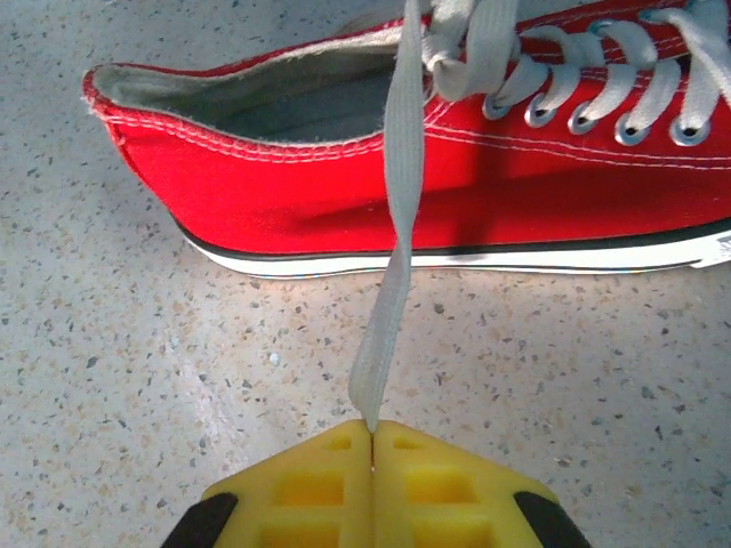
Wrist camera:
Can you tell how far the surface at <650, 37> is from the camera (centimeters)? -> 12.3 cm
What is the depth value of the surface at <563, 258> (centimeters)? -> 13.6 cm
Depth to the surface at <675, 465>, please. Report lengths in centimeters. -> 13.5 cm
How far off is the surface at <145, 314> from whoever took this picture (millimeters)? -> 178 mm
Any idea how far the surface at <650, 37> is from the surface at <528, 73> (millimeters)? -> 47 mm
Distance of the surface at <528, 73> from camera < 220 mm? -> yes
